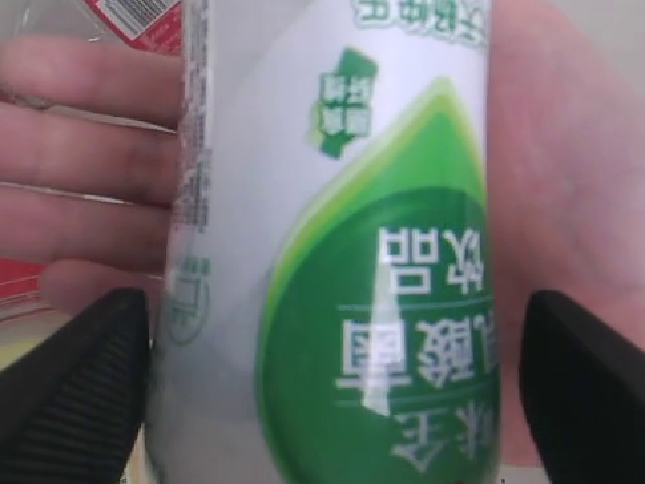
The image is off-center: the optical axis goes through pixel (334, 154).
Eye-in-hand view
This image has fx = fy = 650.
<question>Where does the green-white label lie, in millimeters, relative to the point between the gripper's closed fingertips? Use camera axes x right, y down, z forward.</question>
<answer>(1, -28, -28)</answer>
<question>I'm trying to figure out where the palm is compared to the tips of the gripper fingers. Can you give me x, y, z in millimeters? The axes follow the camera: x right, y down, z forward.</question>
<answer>(51, -31, 16)</answer>
